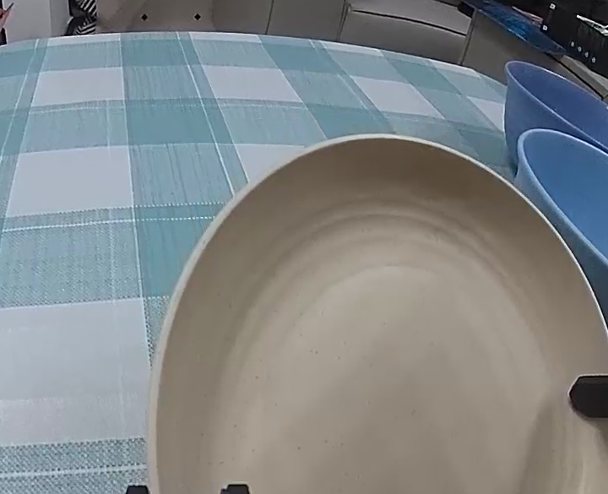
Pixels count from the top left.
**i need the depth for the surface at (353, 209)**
approximately 7.3 inches

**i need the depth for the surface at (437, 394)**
approximately 6.9 inches

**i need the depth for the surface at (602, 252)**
approximately 13.1 inches

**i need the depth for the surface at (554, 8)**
approximately 34.5 inches

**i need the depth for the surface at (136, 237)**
approximately 10.8 inches

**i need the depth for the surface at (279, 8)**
approximately 44.7 inches

